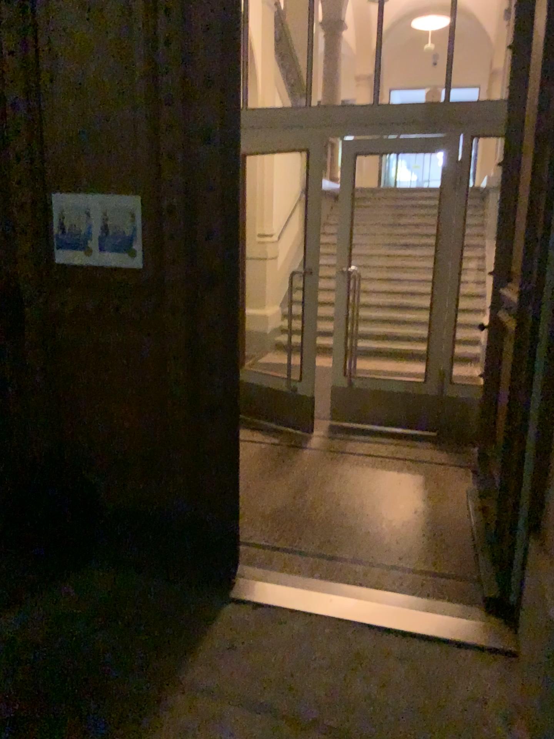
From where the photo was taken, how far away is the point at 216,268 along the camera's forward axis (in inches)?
98.7

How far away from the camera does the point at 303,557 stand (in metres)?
3.03

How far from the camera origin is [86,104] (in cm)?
256

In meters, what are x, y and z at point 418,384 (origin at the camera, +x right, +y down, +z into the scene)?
(1.11, 0.18, 4.82)

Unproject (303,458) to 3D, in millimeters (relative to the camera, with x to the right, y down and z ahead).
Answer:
(190, 681, 4301)

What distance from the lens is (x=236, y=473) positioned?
299cm

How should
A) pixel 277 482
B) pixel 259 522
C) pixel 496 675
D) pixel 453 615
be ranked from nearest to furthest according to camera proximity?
1. pixel 496 675
2. pixel 453 615
3. pixel 259 522
4. pixel 277 482

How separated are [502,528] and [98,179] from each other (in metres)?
2.24

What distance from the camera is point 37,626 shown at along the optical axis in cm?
248

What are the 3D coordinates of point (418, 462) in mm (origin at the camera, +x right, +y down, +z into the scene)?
(999, 704, 4320)

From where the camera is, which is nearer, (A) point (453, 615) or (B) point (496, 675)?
(B) point (496, 675)

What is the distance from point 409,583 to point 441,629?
36 centimetres

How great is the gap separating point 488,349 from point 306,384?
6.41 feet

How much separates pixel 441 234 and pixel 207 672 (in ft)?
11.1

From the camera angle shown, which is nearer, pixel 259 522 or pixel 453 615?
pixel 453 615

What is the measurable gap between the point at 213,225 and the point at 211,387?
0.68 metres

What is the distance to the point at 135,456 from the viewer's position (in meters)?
2.84

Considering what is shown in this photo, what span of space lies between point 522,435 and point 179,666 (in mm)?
1603

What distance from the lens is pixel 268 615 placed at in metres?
2.55

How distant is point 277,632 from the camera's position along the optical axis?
2445mm

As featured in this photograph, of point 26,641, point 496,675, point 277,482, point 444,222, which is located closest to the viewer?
point 496,675

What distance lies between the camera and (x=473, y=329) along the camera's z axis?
463 cm
